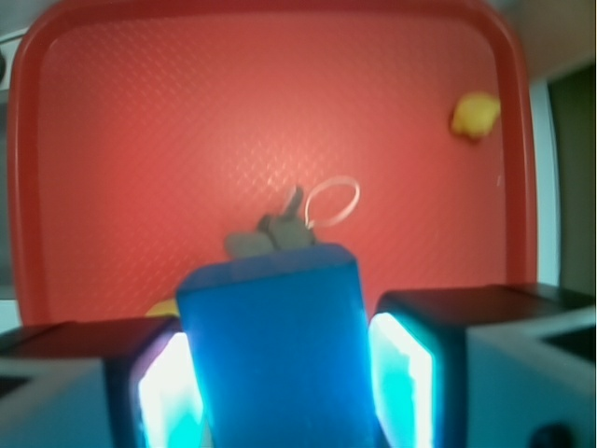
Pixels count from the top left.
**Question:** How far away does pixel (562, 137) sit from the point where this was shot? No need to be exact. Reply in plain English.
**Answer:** From the lens, pixel (562, 137) is about 24cm away.

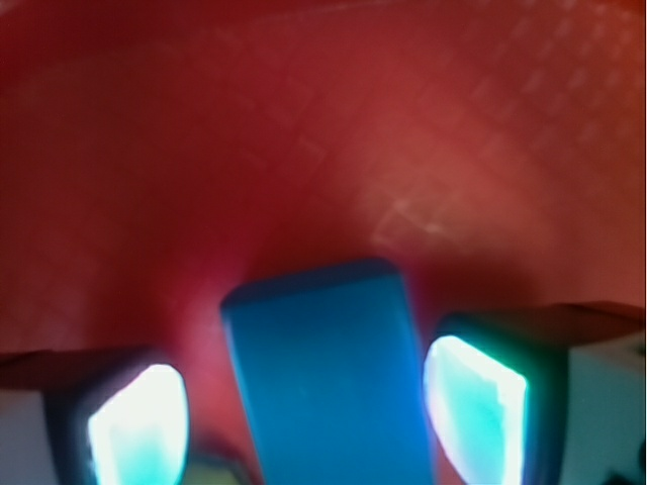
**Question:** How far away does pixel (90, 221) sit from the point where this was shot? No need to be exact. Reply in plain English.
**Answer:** From the lens, pixel (90, 221) is about 7cm away.

